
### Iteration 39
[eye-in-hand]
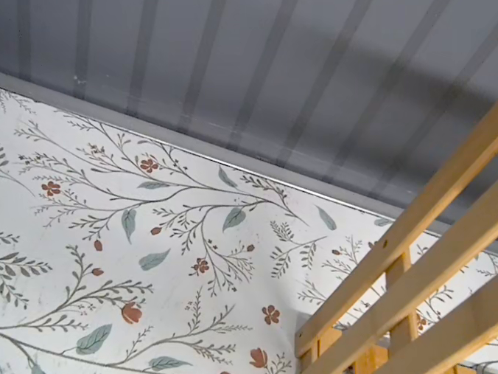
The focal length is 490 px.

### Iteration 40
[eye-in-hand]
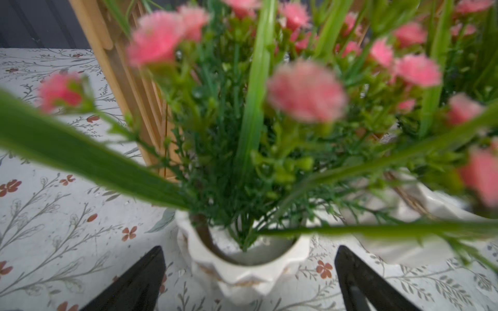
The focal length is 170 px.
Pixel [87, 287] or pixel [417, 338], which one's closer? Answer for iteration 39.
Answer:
pixel [417, 338]
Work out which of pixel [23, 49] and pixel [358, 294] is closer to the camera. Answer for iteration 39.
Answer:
pixel [358, 294]
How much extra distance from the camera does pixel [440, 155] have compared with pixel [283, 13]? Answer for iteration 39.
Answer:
9.1 centimeters
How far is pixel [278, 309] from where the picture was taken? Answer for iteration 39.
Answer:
41.7 centimeters
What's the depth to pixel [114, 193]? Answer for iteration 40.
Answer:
17.3 centimeters
